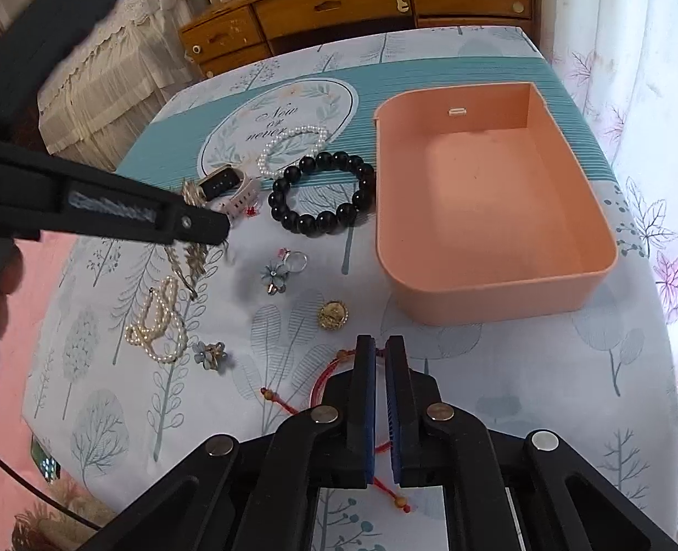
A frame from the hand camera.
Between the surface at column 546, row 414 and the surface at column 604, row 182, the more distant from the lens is the surface at column 604, row 182.
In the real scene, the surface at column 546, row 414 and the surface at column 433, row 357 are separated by 7 centimeters, point to point.
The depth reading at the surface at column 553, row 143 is 19 centimeters.
